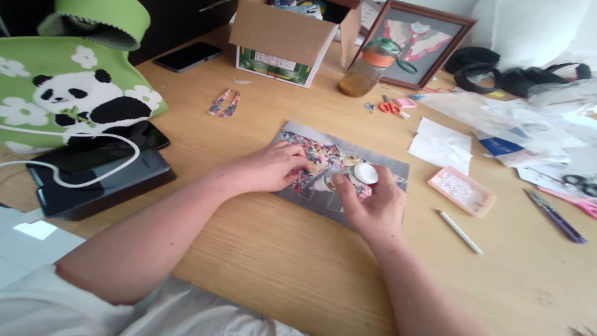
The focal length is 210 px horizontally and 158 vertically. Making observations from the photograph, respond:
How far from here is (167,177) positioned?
0.298 metres

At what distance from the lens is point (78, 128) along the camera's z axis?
256 mm

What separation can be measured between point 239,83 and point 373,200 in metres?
0.410

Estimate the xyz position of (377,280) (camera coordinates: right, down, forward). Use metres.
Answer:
(0.096, 0.183, 0.319)

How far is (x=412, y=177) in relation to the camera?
42.8 cm

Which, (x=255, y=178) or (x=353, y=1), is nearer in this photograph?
(x=255, y=178)

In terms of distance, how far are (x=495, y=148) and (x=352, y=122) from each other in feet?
1.094

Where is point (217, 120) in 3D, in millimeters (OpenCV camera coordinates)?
(-155, -119, 373)

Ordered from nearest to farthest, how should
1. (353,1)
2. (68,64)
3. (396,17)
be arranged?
(68,64), (353,1), (396,17)

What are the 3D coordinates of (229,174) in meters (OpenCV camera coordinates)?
(-0.082, 0.010, 0.245)

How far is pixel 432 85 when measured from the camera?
64.6 cm

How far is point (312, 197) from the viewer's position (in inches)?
13.78

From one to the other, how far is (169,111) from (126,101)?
3.20 inches

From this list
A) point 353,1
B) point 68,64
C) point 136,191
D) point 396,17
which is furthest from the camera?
point 396,17

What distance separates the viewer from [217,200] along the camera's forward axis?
0.242m

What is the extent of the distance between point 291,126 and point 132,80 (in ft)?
0.931

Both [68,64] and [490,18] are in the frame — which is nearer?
[68,64]

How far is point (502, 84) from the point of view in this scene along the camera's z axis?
0.714 meters

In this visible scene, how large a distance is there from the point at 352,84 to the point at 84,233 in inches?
23.18

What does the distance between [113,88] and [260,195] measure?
0.994ft

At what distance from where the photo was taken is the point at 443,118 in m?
0.553

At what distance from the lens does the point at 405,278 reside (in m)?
0.266
